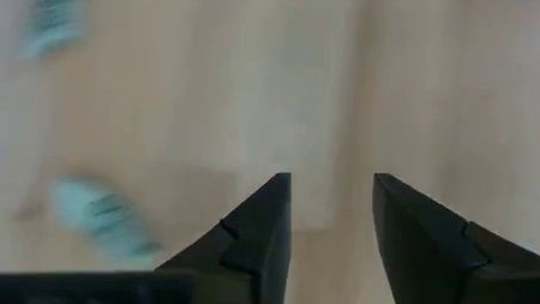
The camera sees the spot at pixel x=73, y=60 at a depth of 0.184 meters.
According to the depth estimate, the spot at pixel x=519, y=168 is 0.162 meters from the camera.
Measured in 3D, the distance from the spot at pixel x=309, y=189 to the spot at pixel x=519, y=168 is 0.092 meters.
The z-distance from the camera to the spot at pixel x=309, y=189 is 0.172 meters.
